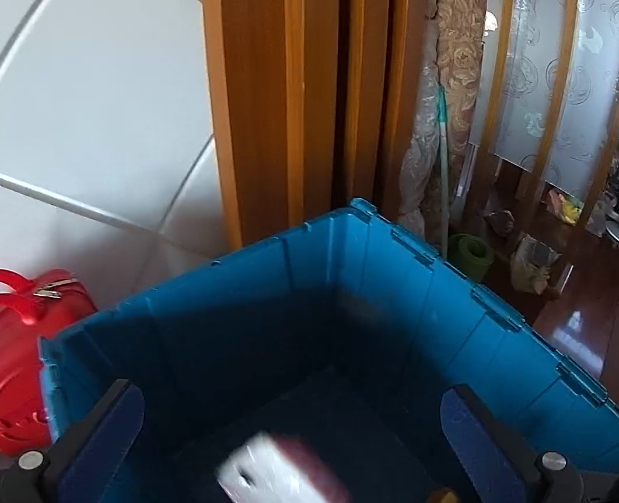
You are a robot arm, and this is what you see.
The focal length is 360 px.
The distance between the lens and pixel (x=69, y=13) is 0.357 meters.
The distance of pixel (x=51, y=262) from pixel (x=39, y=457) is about 0.620 meters.
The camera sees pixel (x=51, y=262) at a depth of 0.529 meters.
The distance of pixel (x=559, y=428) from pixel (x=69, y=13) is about 0.817 meters.
